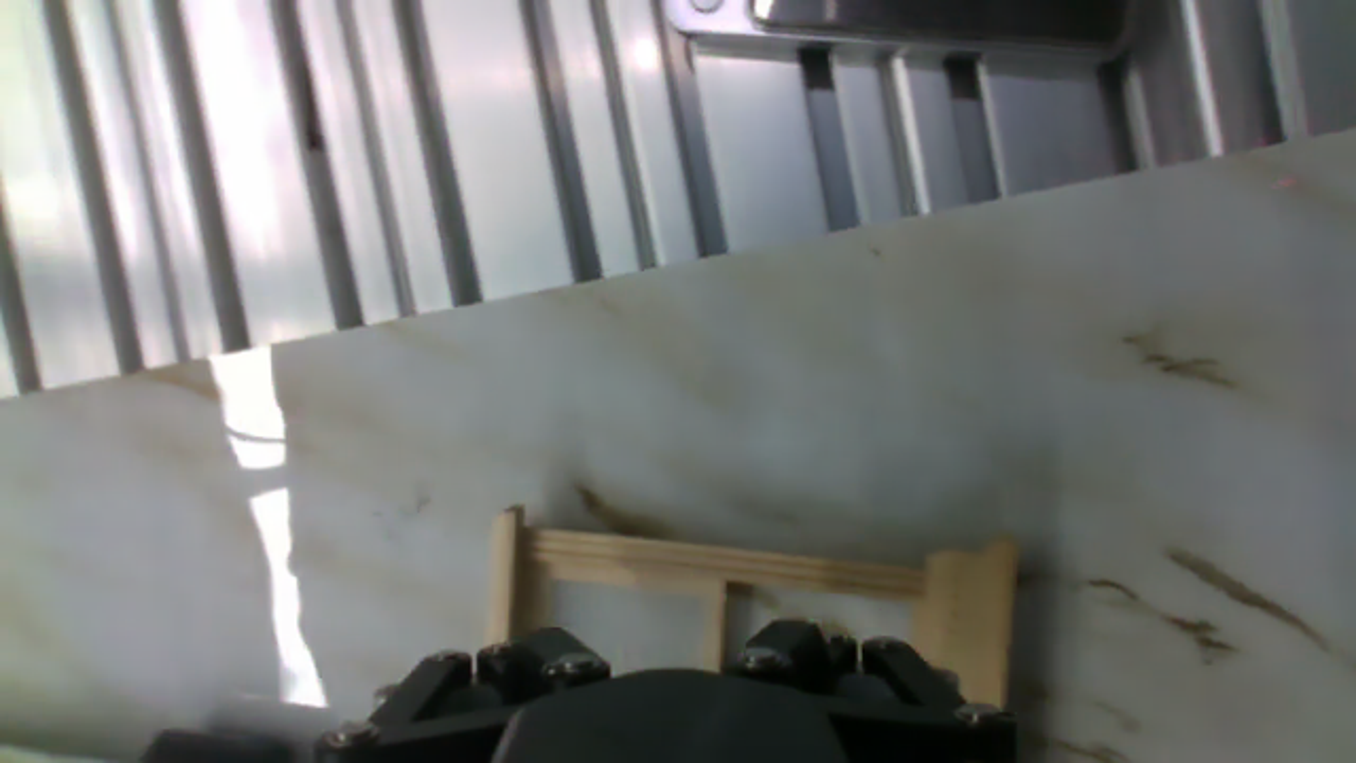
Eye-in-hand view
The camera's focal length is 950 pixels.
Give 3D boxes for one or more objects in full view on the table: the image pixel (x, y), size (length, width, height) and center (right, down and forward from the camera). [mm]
wooden frame: [962, 613]; [145, 44, 25]; [19, 60, 279] mm

